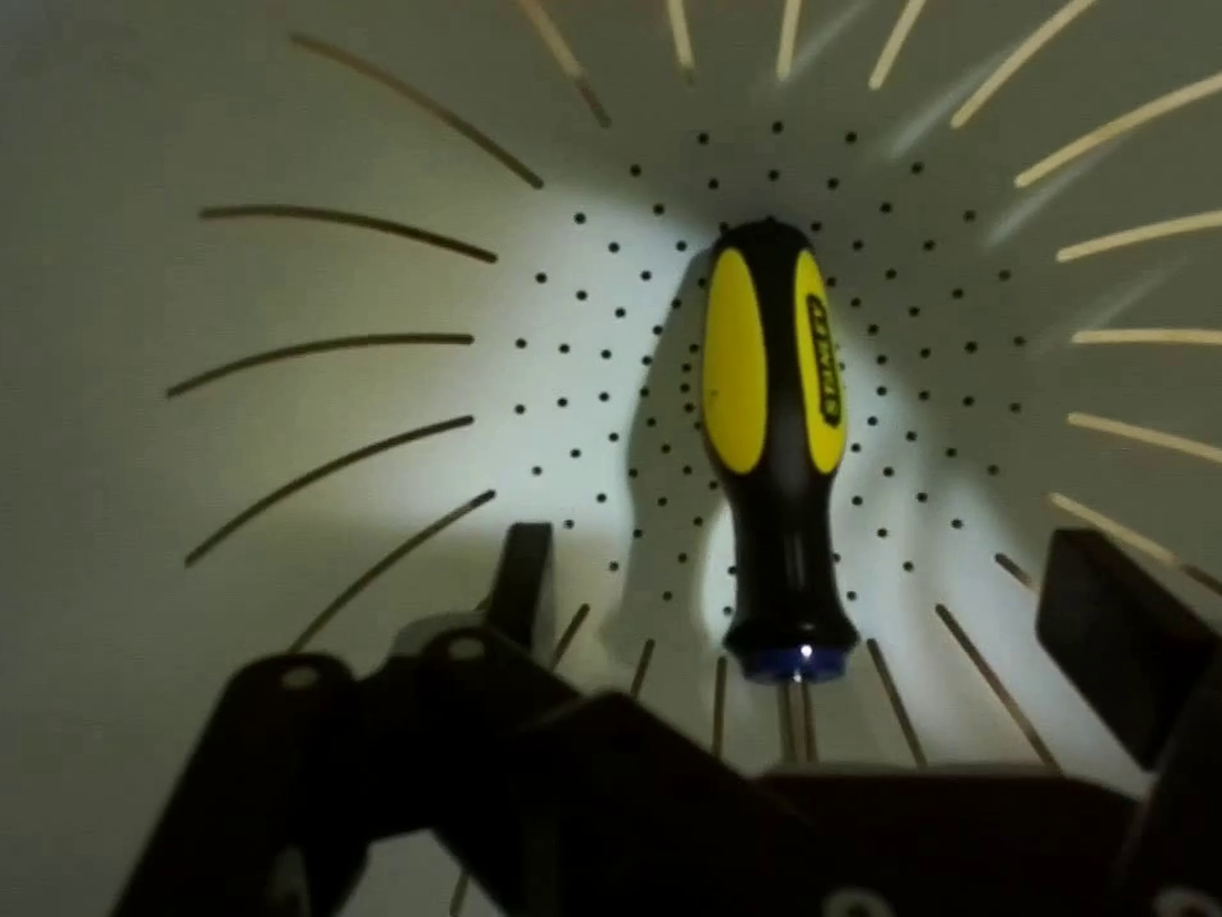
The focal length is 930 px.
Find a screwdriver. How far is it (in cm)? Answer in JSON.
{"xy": [773, 390], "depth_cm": 17.9}
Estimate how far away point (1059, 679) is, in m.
0.22
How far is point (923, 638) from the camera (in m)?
0.23
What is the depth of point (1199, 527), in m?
0.20
